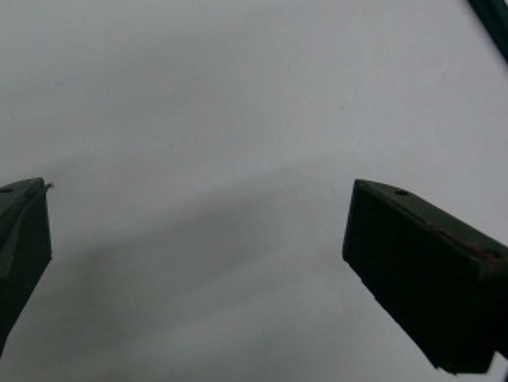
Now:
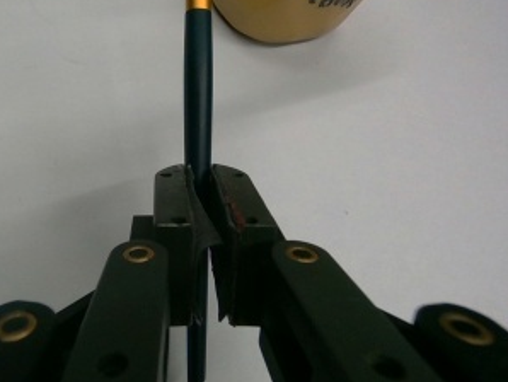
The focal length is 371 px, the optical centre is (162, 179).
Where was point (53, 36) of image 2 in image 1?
out of view
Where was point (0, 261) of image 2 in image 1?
[243, 94]
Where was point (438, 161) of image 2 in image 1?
out of view
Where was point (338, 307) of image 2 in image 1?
on the gripper
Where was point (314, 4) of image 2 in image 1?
out of view
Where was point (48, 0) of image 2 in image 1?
out of view
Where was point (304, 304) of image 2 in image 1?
on the gripper
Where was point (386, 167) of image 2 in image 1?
out of view
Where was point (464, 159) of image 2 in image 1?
out of view
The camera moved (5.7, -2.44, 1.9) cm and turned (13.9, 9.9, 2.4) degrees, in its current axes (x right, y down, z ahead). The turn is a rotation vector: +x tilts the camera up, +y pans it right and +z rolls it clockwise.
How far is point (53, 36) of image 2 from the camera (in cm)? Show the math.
Match in image 1: out of view, so can't triangulate
Depth by eye ≈ 16.2 cm
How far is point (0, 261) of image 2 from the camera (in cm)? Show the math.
Match in image 1: (243, 94)
Lens distortion: small
With the camera's turn undone = (243, 94) rotated by (-13.9, -9.9, -2.4) degrees = (175, 185)
Shift in x = 175 − 0 = 175 px
Pixels from centre = 175 − 162 = 13 px
Depth = (focal length × move right − pixels from centre × move ahead) / shift = (371 × 5.7 − 13 × 1.9) / 175 = (2114.7 − 24.7) / 175 = 2090 / 175 = 11.9 cm
